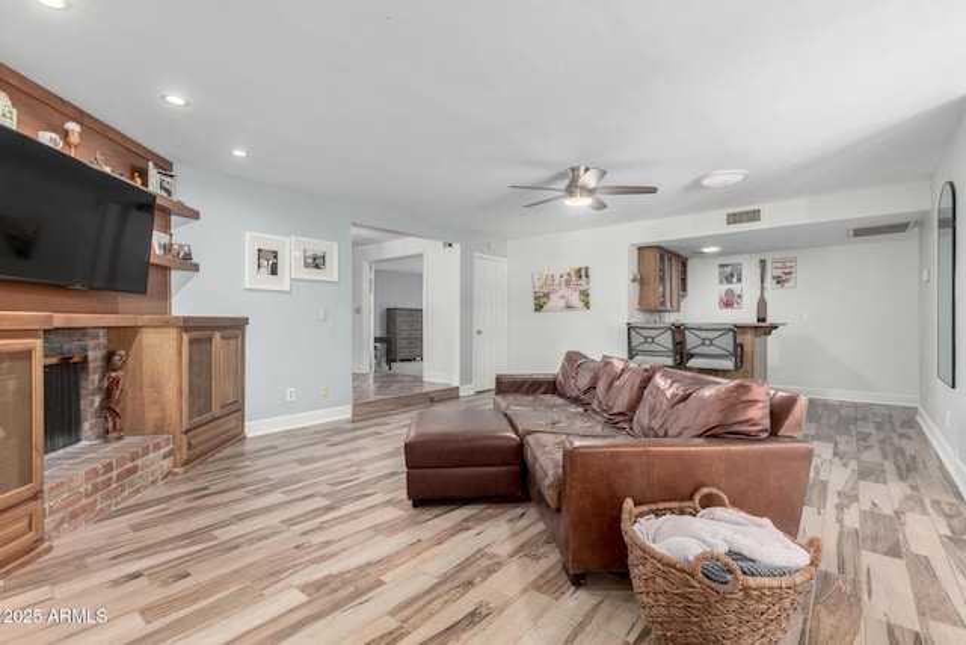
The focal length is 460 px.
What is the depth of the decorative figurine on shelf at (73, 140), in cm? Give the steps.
Endpoints: (71, 121), (74, 155)
Physical size ≈ 20.5 cm
Size in the image = sqrt((74 - 71)^2 + (155 - 121)^2) = 34 px
Distance from the camera = focal length * physical size / size in the image = 460 * 20.5 / 34 = 277.4 cm
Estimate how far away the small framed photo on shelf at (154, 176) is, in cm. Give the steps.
Endpoints: (153, 162), (153, 191)
Physical size ≈ 22.2 cm
Size in the image = 191 - 162 = 29 px
Distance from the camera = focal length * physical size / size in the image = 460 * 22.2 / 29 = 352.1 cm
